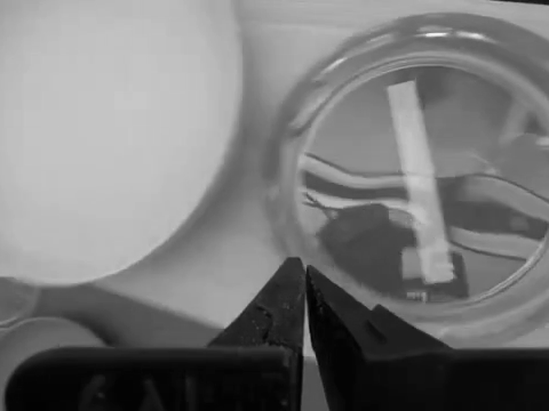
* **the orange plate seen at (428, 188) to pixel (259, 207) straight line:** 0.084 meters
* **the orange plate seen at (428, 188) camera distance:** 0.179 meters
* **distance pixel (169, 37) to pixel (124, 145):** 0.064 meters
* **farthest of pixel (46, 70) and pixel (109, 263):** pixel (46, 70)
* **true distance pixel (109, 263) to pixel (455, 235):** 0.171 meters
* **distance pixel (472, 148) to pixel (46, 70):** 0.243 meters
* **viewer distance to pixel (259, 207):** 0.197 meters
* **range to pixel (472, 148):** 0.175 meters
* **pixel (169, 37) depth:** 0.195 meters
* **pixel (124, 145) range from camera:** 0.206 meters
